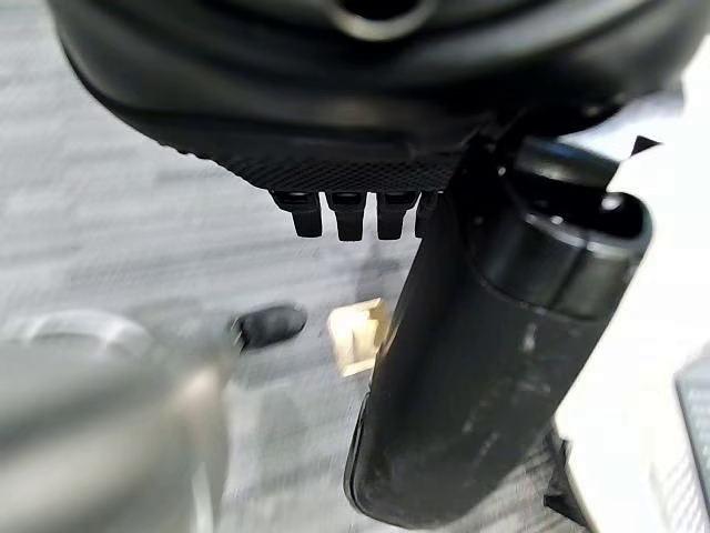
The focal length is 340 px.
The point at x=591, y=259 or the point at x=88, y=281: which one is nearer the camera?
the point at x=591, y=259
How far from the camera would you say the point at x=210, y=214 is?
58.8 cm
Is distance camera to the point at x=294, y=301 smaller than 28 cm?
no
How far do you reckon the point at x=294, y=301 is from the point at x=327, y=64?
57.9 cm
